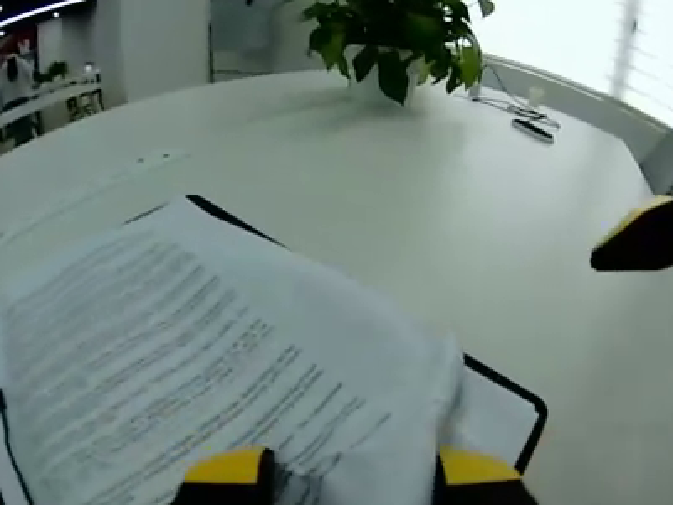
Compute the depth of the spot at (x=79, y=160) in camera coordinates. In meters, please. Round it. 0.42
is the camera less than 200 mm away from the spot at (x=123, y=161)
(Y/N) N.
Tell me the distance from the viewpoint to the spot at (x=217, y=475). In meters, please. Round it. 0.08
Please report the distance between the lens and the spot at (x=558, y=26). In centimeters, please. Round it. 146
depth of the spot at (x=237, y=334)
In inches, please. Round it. 6
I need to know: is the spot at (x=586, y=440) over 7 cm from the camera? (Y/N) Y.
